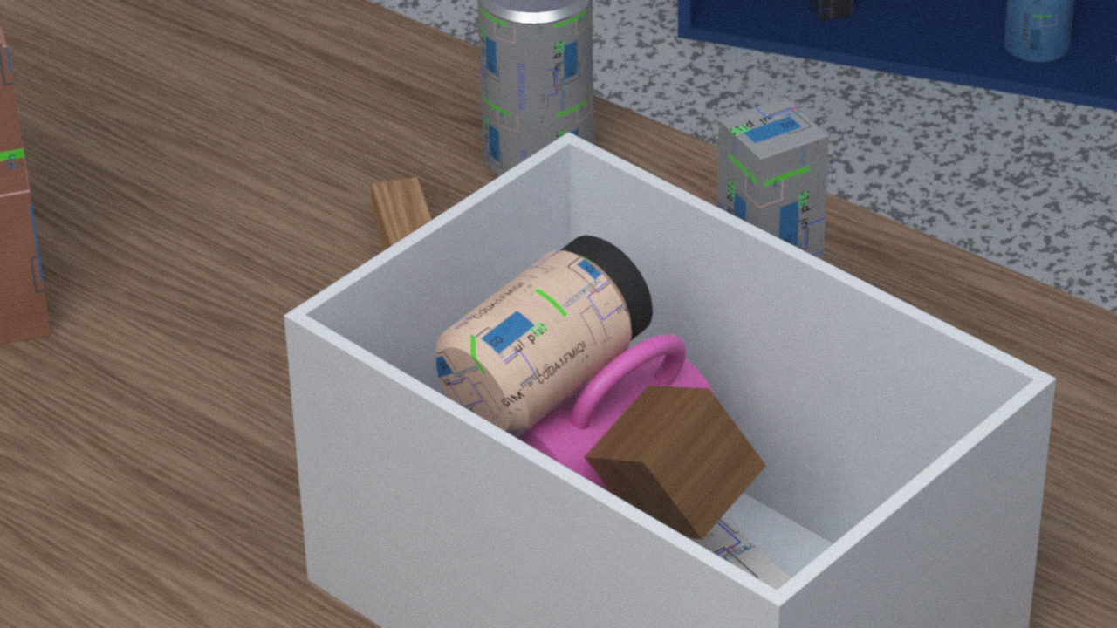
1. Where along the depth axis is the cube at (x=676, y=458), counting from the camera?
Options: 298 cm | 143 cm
143 cm
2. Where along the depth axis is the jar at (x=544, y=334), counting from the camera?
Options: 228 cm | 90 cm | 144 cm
144 cm
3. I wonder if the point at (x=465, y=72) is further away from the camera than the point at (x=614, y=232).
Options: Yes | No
Yes
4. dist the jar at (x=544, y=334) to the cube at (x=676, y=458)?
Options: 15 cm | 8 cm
8 cm
